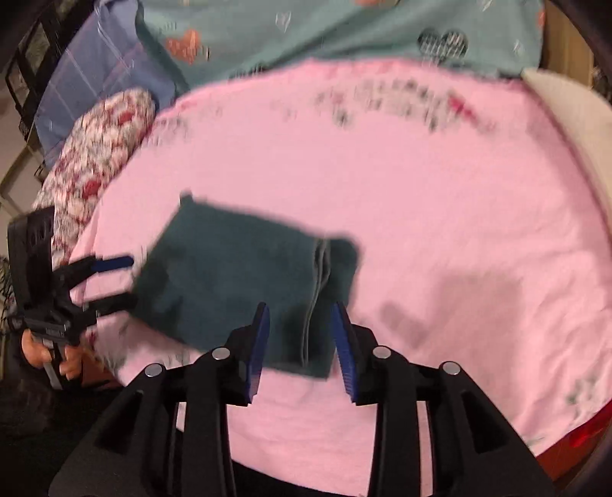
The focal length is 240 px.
Query: Range to the spot at 237,287? Give it in mm. Roughly is fine. Number only.
Result: 211
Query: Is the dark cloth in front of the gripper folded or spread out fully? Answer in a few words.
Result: Folded
Query: How far does the spot at 463,391 lie from the point of view of this shot? Give it in mm. Roughly is fine. Number only.
Result: 51
Query: Say whether the spot at 236,414 sits closer to the lens than the spot at 211,328 does. (Y/N)
Result: Y
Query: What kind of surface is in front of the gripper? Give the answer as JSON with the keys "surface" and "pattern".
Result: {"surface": "pink fabric sheet", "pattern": "floral designs in places"}
Query: Can you tell how far the spot at 448,205 is from the camera? Give it in mm. Roughly is fine. Number only.
Result: 216
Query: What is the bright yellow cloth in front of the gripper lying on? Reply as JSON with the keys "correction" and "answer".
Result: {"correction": "The cloth in front of the gripper is dark green or teal, not bright yellow.", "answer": "It is lying on a pink sheet."}
